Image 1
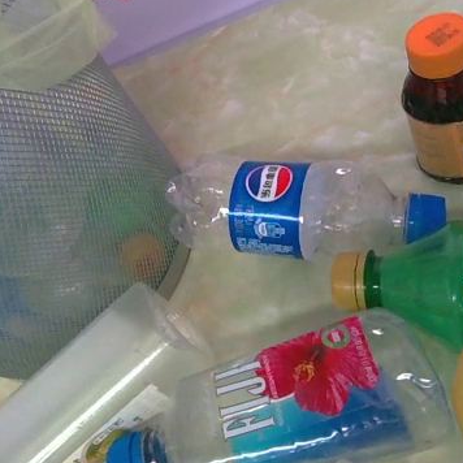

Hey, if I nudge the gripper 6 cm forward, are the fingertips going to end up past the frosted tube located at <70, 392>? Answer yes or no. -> no
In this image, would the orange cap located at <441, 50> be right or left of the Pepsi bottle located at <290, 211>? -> right
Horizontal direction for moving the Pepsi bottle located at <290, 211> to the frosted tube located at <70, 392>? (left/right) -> left
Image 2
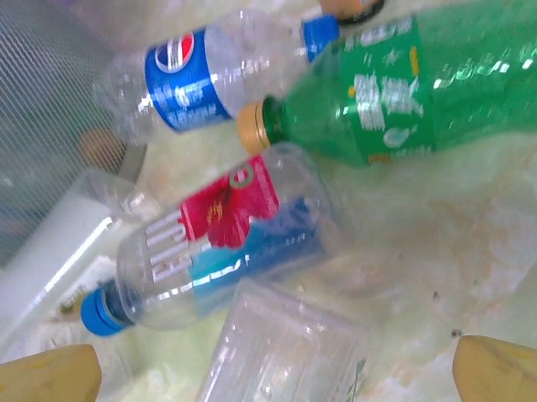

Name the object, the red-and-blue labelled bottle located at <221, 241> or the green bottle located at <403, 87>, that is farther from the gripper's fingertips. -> the green bottle
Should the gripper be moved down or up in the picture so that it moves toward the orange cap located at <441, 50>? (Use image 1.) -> up
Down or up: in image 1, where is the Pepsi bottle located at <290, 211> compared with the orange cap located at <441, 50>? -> down
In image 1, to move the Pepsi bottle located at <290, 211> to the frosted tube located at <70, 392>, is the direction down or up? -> down
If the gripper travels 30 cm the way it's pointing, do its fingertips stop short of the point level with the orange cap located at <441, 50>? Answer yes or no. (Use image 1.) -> no
